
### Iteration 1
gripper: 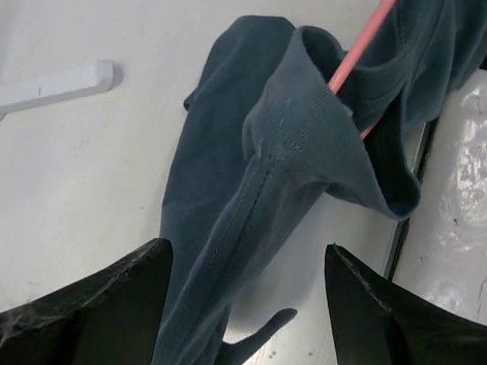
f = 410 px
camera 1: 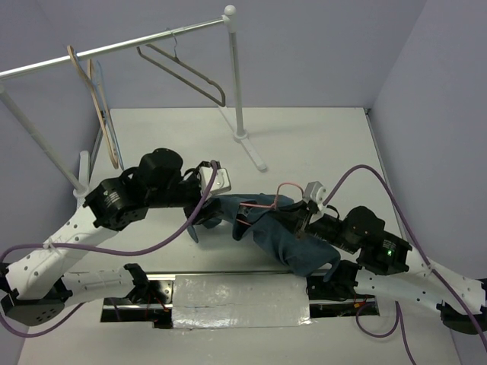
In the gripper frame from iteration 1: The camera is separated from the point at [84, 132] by 51.6 centimeters.

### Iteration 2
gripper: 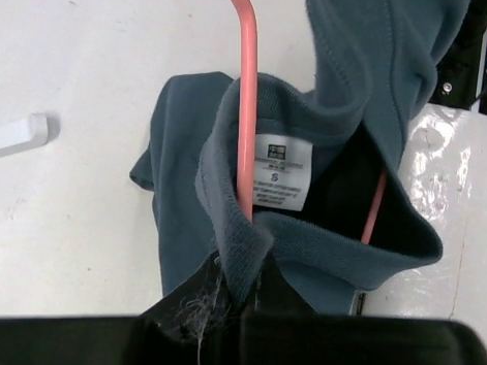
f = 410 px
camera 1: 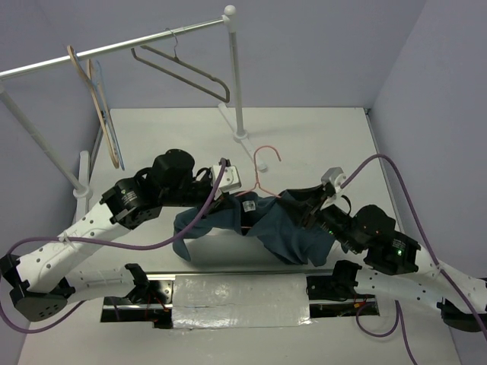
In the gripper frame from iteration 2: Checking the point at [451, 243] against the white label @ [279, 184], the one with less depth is the white label @ [279, 184].
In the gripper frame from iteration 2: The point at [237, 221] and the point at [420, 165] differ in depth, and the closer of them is the point at [237, 221].
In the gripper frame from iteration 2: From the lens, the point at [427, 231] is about 16.7 centimeters away.
